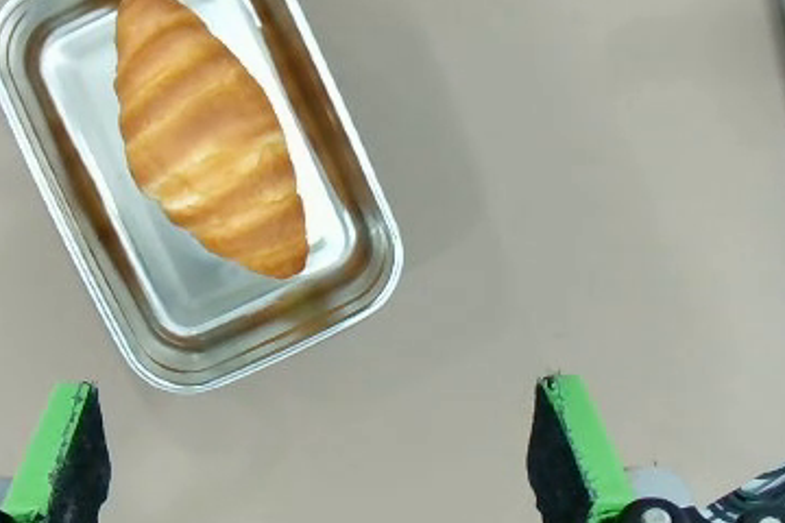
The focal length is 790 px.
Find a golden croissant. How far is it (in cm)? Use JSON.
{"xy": [201, 134], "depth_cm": 32.8}
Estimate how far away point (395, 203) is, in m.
0.385
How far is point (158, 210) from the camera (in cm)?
37.0
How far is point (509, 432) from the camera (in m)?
0.401
